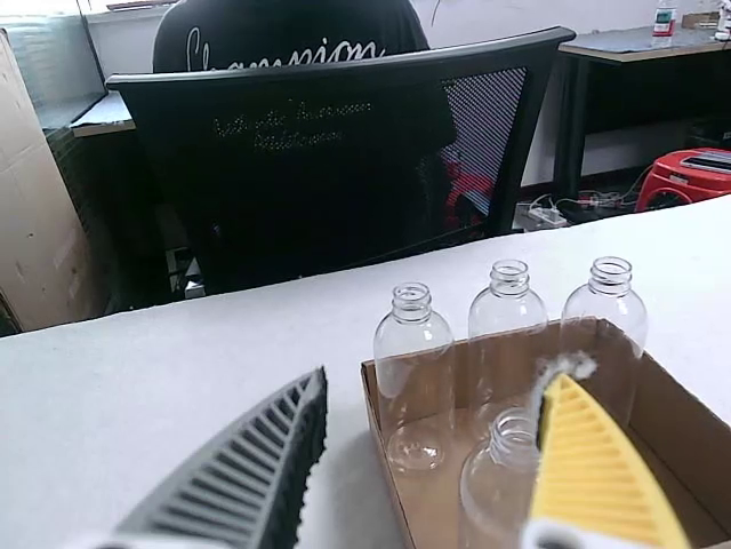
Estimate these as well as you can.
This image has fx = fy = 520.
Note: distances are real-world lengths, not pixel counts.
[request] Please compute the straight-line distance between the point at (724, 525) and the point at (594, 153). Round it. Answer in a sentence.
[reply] Measured in 3D, the distance from the point at (724, 525) to the point at (594, 153) is 2.1 metres.
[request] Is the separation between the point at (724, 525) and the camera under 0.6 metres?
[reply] Yes.
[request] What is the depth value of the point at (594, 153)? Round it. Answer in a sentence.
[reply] The camera sees the point at (594, 153) at a depth of 2.1 metres.
